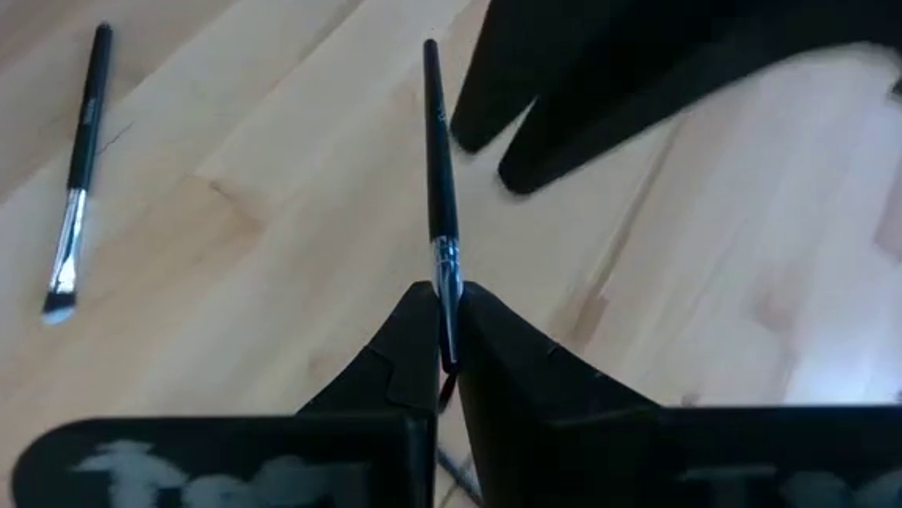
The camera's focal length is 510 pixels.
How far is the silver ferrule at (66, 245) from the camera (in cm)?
21.4
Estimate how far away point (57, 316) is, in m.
0.199
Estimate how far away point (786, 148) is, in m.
0.313
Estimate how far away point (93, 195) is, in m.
0.215
